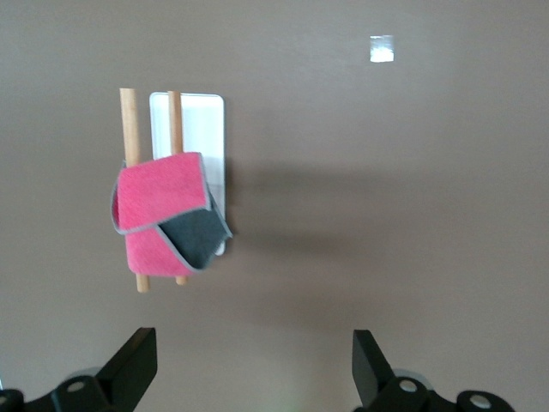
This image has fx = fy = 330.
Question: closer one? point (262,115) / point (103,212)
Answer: point (262,115)

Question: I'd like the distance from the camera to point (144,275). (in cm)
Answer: about 40.4 centimeters

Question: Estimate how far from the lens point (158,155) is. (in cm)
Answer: about 49.0 centimeters

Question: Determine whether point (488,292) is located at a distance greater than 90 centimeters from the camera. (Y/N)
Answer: N

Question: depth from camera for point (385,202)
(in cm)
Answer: about 47.8 centimeters

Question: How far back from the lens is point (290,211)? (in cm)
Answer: about 49.7 centimeters

